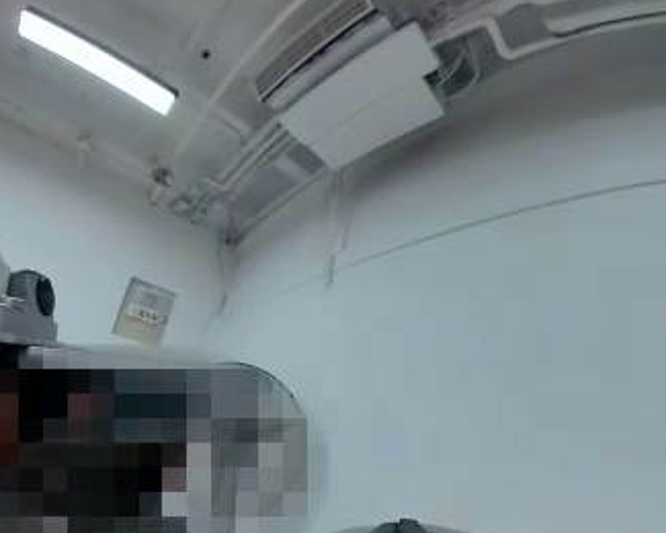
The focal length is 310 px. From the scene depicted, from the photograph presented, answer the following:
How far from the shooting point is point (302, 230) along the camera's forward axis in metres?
2.592

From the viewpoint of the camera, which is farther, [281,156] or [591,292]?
[281,156]

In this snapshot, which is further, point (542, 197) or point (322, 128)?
point (322, 128)

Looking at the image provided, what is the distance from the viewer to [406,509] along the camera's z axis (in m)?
0.854

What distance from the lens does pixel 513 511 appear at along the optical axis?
60.6 cm

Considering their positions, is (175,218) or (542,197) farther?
(175,218)

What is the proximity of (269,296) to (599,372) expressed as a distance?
220.9 cm

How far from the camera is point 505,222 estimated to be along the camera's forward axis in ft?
3.988

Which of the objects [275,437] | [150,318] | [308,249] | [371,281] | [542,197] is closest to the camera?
[542,197]

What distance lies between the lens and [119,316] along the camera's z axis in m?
2.571

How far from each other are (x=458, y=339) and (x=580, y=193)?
77.8 cm

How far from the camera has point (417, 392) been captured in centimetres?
109.3

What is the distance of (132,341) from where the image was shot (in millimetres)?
2569

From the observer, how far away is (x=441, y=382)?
1.038m

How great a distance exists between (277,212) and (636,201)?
266.6 centimetres

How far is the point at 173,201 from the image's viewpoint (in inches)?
120.79

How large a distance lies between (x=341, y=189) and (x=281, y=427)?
1699 millimetres

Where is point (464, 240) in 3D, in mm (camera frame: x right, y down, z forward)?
(571, -136, 1330)

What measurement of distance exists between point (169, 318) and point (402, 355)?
2.434 meters

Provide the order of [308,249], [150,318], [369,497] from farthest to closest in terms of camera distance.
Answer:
[150,318]
[308,249]
[369,497]

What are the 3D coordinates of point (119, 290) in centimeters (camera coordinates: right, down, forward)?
(-189.9, 9.9, 264.7)

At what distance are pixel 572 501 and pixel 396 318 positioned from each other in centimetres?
101.7

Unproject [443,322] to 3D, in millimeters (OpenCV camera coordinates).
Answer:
(440, 212, 1175)
